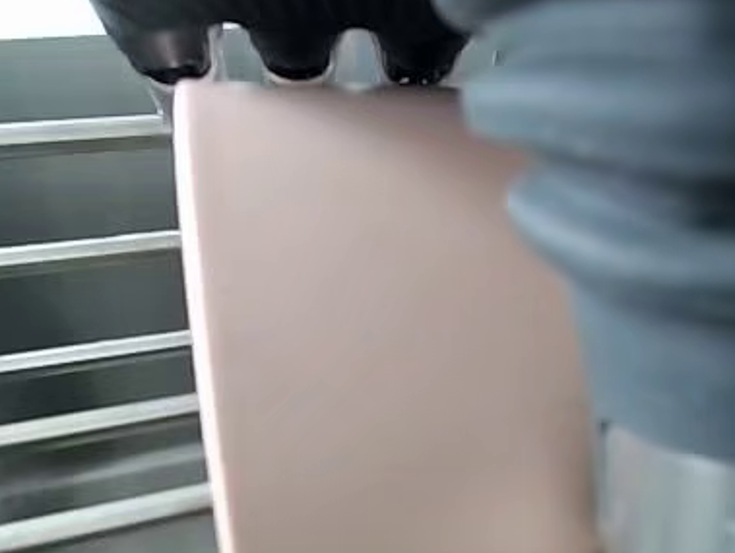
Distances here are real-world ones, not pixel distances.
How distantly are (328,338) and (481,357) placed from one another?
0.020 m

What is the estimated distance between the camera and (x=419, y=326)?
76mm

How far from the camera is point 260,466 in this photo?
0.069 m

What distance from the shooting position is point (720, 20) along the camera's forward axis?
1.69 inches

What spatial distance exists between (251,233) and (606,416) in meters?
0.047

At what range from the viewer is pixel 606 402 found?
0.194 feet

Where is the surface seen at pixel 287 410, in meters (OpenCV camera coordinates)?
(-0.010, 0.016, 0.071)

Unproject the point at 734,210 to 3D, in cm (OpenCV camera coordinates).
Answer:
(2.9, -0.5, 4.7)

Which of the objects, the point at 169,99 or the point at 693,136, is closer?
the point at 693,136

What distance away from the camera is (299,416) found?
2.78 inches

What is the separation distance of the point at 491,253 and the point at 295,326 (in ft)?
0.091

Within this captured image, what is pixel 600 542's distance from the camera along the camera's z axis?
7.5 cm

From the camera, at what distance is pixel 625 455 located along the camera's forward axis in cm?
5.9

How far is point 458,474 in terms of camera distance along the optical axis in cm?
7.3

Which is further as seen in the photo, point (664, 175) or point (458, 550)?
point (458, 550)

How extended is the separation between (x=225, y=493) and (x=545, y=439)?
4.1 centimetres

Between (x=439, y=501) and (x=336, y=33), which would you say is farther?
(x=336, y=33)

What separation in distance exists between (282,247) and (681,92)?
1.87 inches

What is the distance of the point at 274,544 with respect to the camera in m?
0.069

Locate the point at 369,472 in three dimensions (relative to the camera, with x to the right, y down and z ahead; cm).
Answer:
(0.0, 2.4, 7.1)

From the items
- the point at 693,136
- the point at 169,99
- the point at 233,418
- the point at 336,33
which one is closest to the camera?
the point at 693,136

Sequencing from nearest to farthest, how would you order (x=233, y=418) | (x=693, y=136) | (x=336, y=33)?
(x=693, y=136)
(x=233, y=418)
(x=336, y=33)

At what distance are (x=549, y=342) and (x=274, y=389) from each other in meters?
0.036
